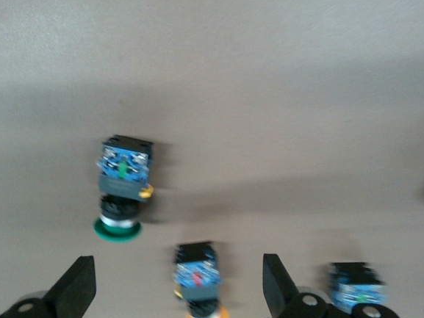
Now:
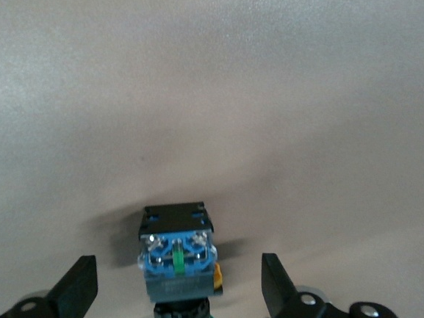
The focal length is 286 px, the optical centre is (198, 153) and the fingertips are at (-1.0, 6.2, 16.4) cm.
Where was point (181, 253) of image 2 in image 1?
[125, 164]
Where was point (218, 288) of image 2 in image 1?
[144, 198]
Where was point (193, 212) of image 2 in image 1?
[142, 144]
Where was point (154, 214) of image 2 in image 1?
[117, 138]
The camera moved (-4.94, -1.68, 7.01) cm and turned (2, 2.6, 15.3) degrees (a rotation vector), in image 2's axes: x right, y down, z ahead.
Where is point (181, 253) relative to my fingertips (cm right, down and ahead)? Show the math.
Match in image 1: (125, 164)
Lens distortion: small
Corrected for the turn = (125, 164) rotated by (-2, -2.6, -15.3) degrees = (118, 195)
Parallax in x = 118 - 181 = -63 px
Pixels from centre = 118 - 198 = -80 px
Depth = (focal length * move right - pixels from centre * move ahead) / parallax = (286 * (-4.94) - (-80) * 7.01) / (-63) = (-1412.84 - (-560.8)) / (-63) = -852.04 / (-63) = 13.5 cm
Right of the camera = (x - centre x) * depth / focal length = (181 - 198) * 13.5 / 286 = -0.8 cm
Down from the camera = (y - centre y) * depth / focal length = (253 - 153) * 13.5 / 286 = 4.7 cm
From the fingertips = (right, down, depth) - fingertips = (-0.8, 4.7, 13.5) - (-1.0, 6.2, 16.4) = (0.2, -1.5, -2.9) cm
Between the fingers? maybe
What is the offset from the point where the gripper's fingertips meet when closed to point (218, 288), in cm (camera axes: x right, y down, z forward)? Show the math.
Match in image 1: (144, 198)
Lens distortion: small
Corrected for the turn = (144, 198) rotated by (-2, -2.6, -15.3) degrees = (146, 223)
Parallax in x = 146 - 218 = -72 px
Pixels from centre = 146 - 198 = -52 px
Depth = (focal length * move right - pixels from centre * move ahead) / parallax = (286 * (-4.94) - (-52) * 7.01) / (-72) = (-1412.84 - (-364.52)) / (-72) = -1048.32 / (-72) = 14.6 cm
Right of the camera = (x - centre x) * depth / focal length = (218 - 198) * 14.6 / 286 = 1.0 cm
Down from the camera = (y - centre y) * depth / focal length = (288 - 153) * 14.6 / 286 = 6.9 cm
From the fingertips = (right, down, depth) - fingertips = (1.0, 6.9, 14.6) - (-1.0, 6.2, 16.4) = (2.0, 0.7, -1.8) cm
Between the fingers? maybe
